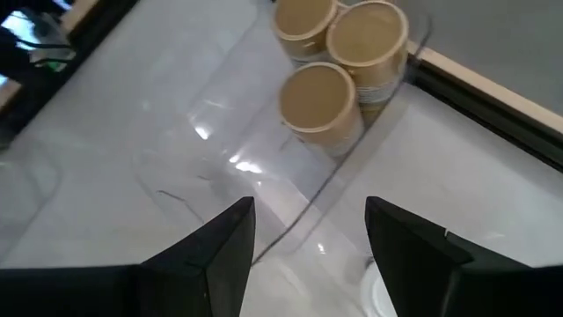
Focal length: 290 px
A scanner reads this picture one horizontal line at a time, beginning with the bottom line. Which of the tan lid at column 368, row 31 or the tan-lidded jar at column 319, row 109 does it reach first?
the tan-lidded jar
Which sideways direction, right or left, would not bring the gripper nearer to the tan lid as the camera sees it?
left
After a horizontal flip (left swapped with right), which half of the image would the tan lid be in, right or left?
left
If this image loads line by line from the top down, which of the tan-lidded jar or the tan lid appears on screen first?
the tan lid
